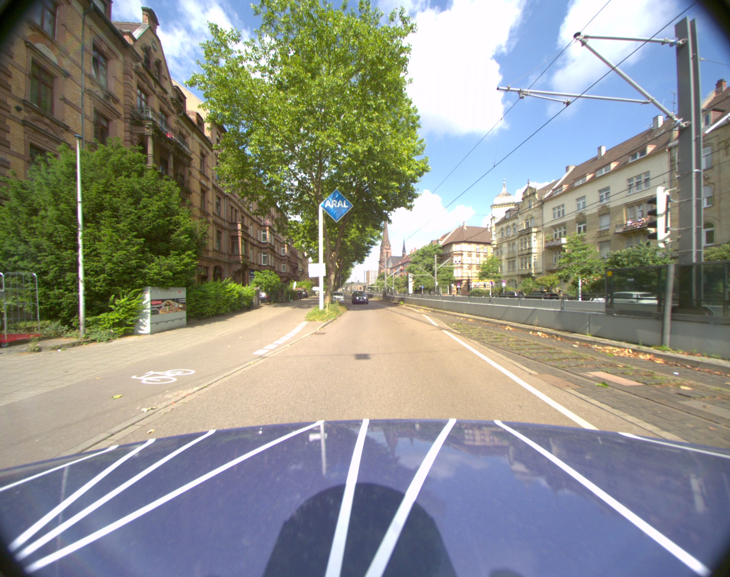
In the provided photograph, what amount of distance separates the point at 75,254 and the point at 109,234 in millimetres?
1169

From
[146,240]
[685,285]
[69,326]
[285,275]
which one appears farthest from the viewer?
[285,275]

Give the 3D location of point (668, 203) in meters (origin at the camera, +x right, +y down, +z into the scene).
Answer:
(6.55, -1.90, 5.55)

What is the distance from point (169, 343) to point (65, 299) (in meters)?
2.77

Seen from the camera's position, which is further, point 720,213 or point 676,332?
point 720,213

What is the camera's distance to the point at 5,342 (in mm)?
6459

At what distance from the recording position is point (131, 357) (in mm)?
6404

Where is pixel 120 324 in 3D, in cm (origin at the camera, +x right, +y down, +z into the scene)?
(-749, 102, 782)

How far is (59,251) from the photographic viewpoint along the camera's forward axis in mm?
7482

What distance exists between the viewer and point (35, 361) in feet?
19.0

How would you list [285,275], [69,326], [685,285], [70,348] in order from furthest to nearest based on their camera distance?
1. [285,275]
2. [69,326]
3. [70,348]
4. [685,285]

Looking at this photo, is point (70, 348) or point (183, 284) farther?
point (183, 284)

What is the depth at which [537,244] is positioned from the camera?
143 ft

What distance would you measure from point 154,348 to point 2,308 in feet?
12.8

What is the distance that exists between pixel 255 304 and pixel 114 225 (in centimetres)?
1214

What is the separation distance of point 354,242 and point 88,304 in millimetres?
37171

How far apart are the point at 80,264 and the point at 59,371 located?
3.45 metres

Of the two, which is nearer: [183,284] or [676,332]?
[676,332]

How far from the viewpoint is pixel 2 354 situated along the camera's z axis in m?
6.08

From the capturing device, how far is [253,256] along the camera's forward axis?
126 feet

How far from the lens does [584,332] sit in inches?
293

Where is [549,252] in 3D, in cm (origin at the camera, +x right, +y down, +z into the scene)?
(2967, -626, 4146)

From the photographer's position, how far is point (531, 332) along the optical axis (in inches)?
355
